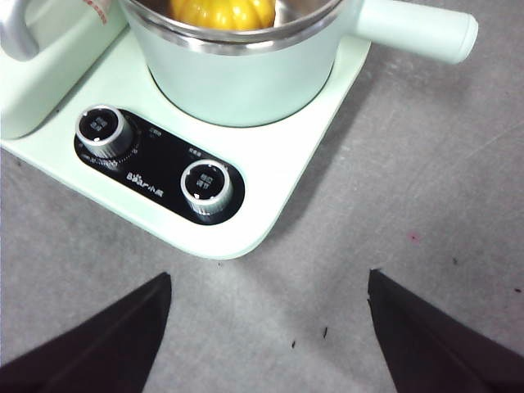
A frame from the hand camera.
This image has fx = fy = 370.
left or right the glossy yellow pumpkin seen at [215, 14]	Left
end effector to the glossy yellow pumpkin seen at [215, 14] axial	17.4 centimeters
